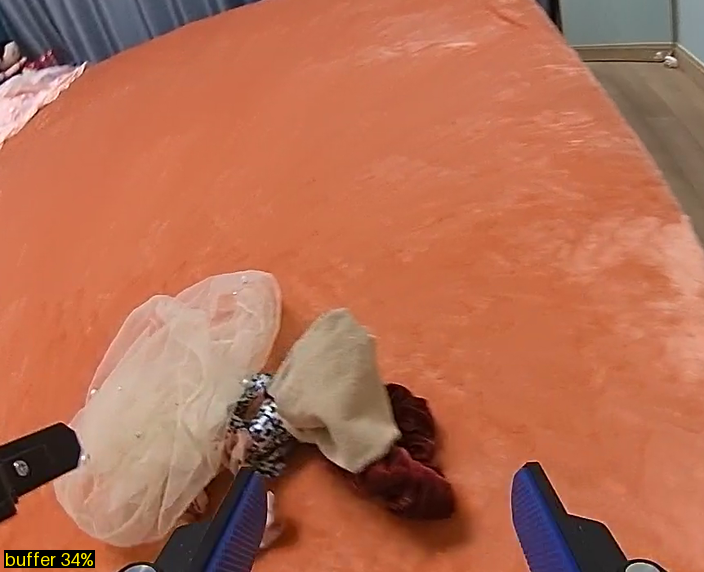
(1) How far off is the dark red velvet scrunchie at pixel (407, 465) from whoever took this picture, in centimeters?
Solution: 19.8 cm.
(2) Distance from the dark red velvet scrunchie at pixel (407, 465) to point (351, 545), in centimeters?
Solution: 6.2 cm.
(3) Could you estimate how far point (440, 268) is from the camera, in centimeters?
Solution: 34.4 cm.
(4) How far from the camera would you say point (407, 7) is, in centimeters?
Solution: 88.0 cm.
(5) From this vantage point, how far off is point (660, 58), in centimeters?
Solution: 160.4 cm.
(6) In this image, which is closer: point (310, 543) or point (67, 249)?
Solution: Point (310, 543).
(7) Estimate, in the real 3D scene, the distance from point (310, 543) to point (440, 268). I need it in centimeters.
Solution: 19.9 cm.
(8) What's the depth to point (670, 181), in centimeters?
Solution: 107.8 cm.
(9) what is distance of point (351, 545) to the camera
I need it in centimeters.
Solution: 22.2 cm.
